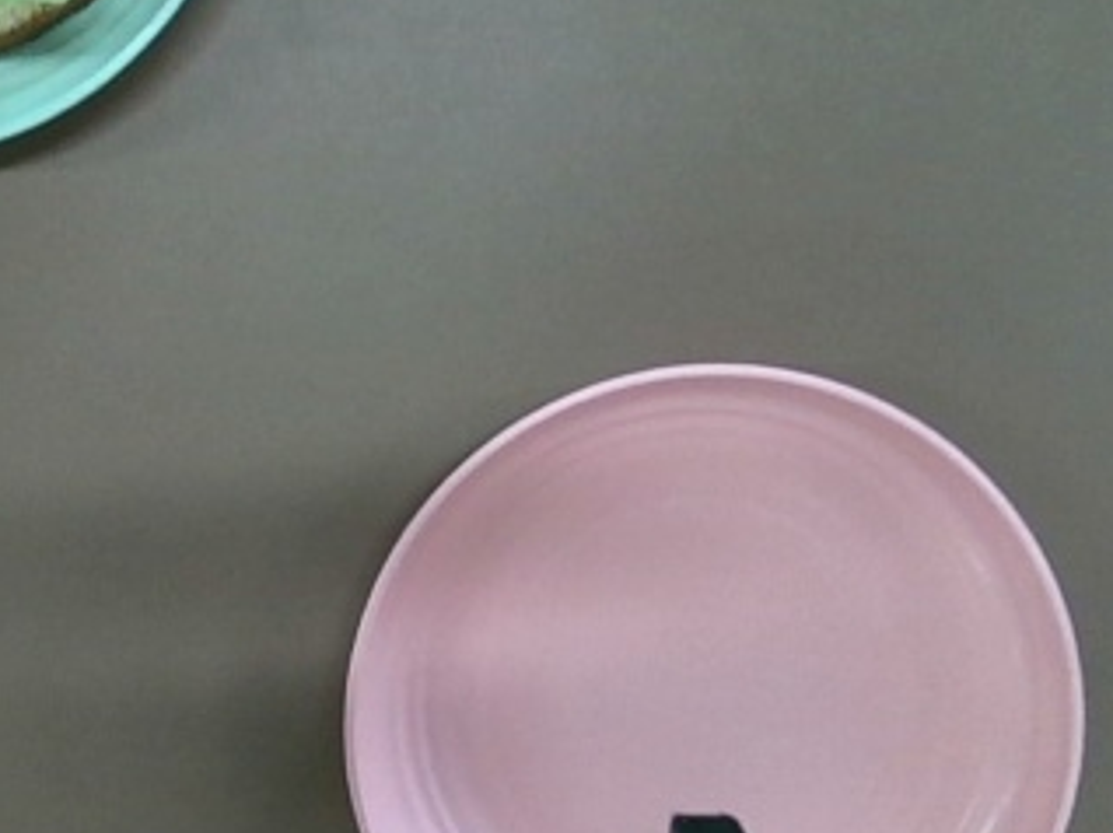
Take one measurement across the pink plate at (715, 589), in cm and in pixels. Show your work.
Physical span ≈ 19.7 cm
Edges: (362, 820), (1058, 596)
Apparent span = √((1058 − 362)² + (820 − 596)²) = 731 px
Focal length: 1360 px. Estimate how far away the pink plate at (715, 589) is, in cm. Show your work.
Distance = focal length × physical span / apparent span = 1360 × 19.7 / 731 = 36.7 cm
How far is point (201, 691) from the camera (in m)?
0.395
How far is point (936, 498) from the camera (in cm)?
36.8
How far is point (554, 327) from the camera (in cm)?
38.5
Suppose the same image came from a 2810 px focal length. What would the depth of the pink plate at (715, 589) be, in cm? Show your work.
Distance = focal length × physical span / apparent span = 2810 × 19.7 / 731 = 75.7 cm
